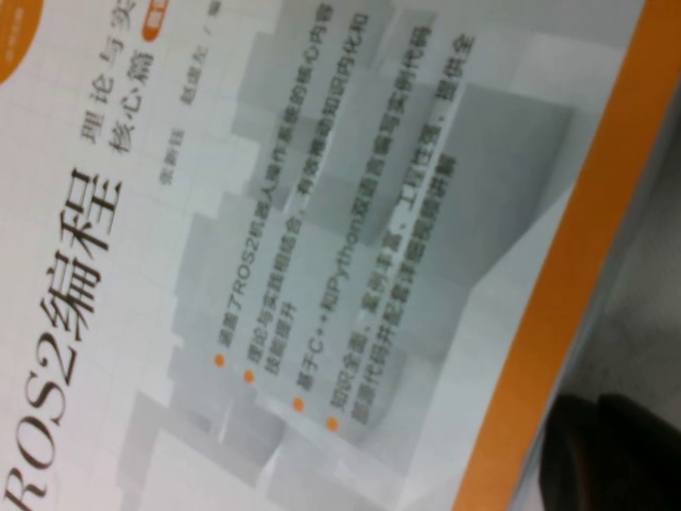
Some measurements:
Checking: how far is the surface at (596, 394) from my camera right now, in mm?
Roughly 134 millimetres
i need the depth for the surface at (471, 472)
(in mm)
Roughly 111 millimetres
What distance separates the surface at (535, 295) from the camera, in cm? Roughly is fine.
Roughly 11 centimetres
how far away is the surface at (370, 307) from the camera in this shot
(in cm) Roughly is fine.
Roughly 12 centimetres
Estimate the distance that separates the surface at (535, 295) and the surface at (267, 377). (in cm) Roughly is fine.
Roughly 5 centimetres
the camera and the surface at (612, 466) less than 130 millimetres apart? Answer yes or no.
Yes
